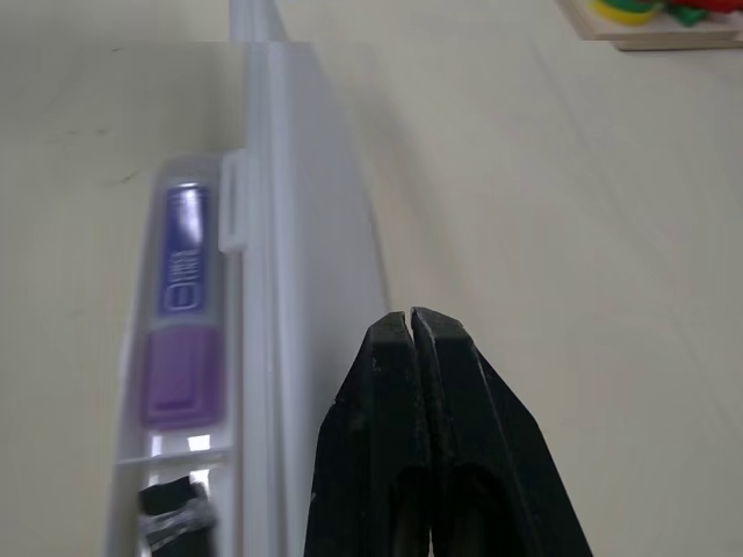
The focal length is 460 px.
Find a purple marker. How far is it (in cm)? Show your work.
Position in the image: (184, 374)
Edges: (154, 293), (222, 293)
Span in the image = 222 − 154 = 68 px
True span ≈ 2.8 cm
Depth = focal length × true span ÷ span in the image = 460 × 2.8 ÷ 68 = 18.9 cm
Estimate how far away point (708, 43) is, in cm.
34.5
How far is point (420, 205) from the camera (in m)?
0.236
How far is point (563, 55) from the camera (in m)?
0.327
